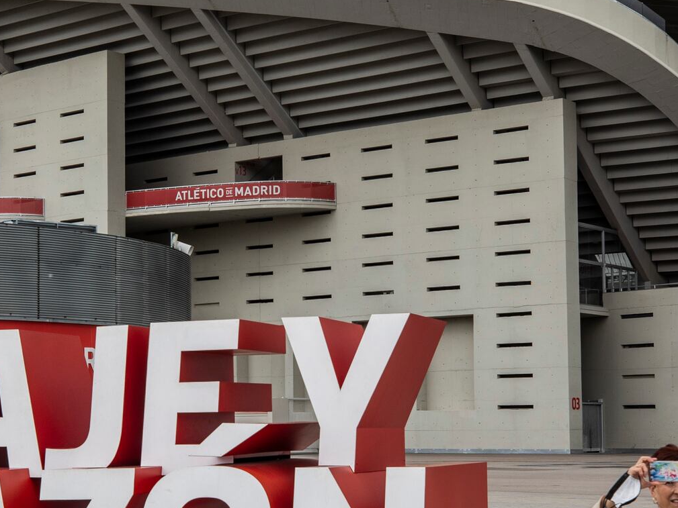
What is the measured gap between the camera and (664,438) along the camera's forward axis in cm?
4457

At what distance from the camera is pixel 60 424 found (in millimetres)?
11367

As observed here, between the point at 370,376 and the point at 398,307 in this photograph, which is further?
the point at 398,307

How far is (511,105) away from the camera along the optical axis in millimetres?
42212

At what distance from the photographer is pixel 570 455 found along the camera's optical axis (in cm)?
4136

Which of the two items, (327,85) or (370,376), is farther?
(327,85)

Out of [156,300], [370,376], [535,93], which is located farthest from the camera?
[535,93]

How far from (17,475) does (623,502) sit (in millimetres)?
6516

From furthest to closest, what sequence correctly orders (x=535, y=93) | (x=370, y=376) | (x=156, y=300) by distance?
(x=535, y=93)
(x=156, y=300)
(x=370, y=376)

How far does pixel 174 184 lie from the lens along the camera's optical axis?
48.0 meters

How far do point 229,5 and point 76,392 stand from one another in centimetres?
2905

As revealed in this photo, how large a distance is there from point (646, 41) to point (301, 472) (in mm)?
30987

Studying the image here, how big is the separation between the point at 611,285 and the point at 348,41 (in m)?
12.2

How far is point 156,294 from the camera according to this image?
24.4 metres

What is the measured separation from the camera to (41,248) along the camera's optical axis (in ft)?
73.2

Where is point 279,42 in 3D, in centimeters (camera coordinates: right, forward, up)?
(-178, 4173, 621)

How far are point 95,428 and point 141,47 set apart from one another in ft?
110

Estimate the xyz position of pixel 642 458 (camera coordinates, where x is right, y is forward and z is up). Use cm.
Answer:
(102, 482, -69)

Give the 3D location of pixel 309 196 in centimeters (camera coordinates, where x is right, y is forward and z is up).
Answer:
(-96, 4465, 182)

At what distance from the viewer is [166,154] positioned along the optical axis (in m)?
48.4

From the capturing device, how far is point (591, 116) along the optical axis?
4206 cm

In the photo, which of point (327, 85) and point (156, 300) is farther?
point (327, 85)

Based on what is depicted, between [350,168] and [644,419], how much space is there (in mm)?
11945
